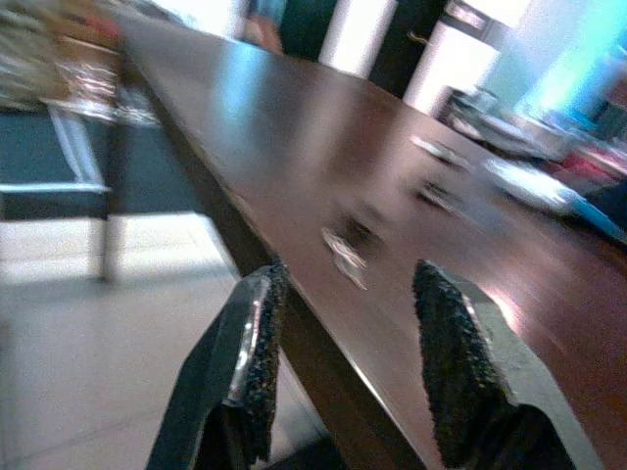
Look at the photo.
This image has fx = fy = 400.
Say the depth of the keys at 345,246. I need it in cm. about 29.5 cm
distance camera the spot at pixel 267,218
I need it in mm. about 294 mm
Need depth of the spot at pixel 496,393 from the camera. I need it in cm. about 6.8 cm
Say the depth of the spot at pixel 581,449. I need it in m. about 0.063 m
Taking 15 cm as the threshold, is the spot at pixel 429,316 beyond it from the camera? no
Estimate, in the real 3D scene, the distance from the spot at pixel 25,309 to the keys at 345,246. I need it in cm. about 93.5 cm
